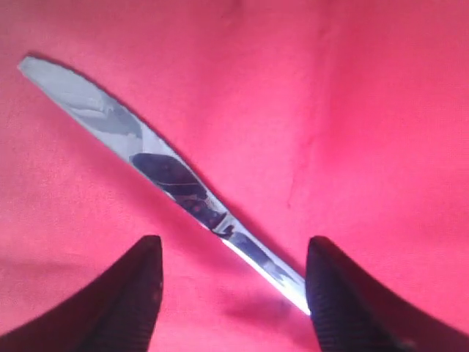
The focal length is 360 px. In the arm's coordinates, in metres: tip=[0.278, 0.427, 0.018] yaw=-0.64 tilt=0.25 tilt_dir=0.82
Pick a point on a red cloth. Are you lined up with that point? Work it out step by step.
Red cloth: pixel (318, 111)
Spot straight below the gripper: (233, 235)
Error right in the picture: about 0.034 m
Error up in the picture: about 0.051 m
Picture right, in the arm's axes = (cos(yaw), sin(yaw)) = (cos(-0.64), sin(-0.64)) = (0.802, -0.597)
Picture up, in the arm's axes = (-sin(yaw), cos(yaw)) = (0.597, 0.802)
Move = error right * picture right + error up * picture up = 0.034 * (0.802, -0.597) + 0.051 * (0.597, 0.802) = (0.058, 0.021) m
Target = tip + move = (0.278, 0.427) + (0.058, 0.021) = (0.336, 0.448) m
Distance to move = sqrt(0.058^2 + 0.021^2) = 0.062 m
Lined up (within 0.02 m)? 0.062 >= 0.02, so no
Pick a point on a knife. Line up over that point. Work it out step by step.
Knife: pixel (91, 106)
Spot straight below the gripper: (233, 235)
Error right in the picture: about -0.058 m
Error up in the picture: about 0.051 m
Picture right, in the arm's axes = (cos(yaw), sin(yaw)) = (cos(-0.64), sin(-0.64)) = (0.802, -0.597)
Picture up, in the arm's axes = (-sin(yaw), cos(yaw)) = (0.597, 0.802)
Move = error right * picture right + error up * picture up = -0.058 * (0.802, -0.597) + 0.051 * (0.597, 0.802) = (-0.016, 0.076) m
Target = tip + move = (0.278, 0.427) + (-0.016, 0.076) = (0.262, 0.503) m
Distance to move = sqrt((-0.016)^2 + 0.076^2) = 0.078 m
Lined up before moving (within 0.02 m)? 0.078 >= 0.02, so no
